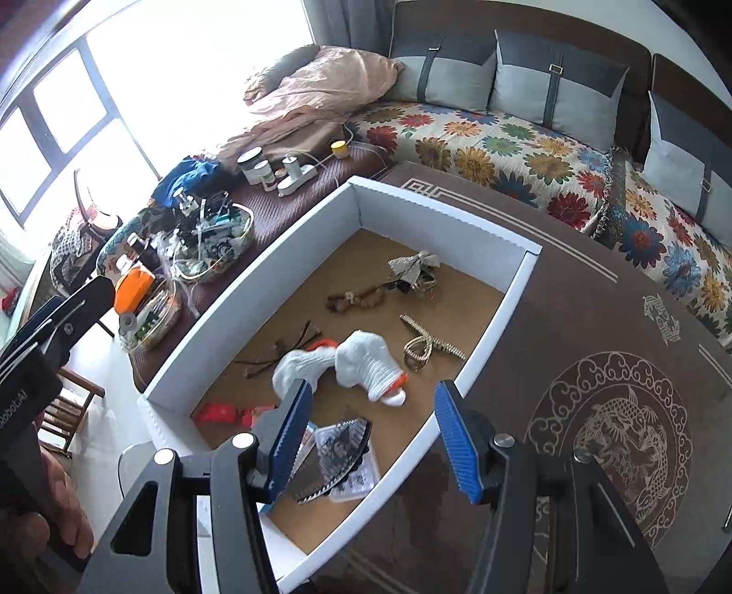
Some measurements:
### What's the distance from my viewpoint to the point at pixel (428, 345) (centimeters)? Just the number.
33.4

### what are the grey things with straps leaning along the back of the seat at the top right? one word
cushions

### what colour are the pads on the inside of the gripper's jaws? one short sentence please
the pads are blue.

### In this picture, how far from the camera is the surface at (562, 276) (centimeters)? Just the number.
38.0

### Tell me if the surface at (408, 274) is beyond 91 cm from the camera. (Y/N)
N

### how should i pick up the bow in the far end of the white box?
gently, without crushing the loops

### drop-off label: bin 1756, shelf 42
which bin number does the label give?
bin 1756

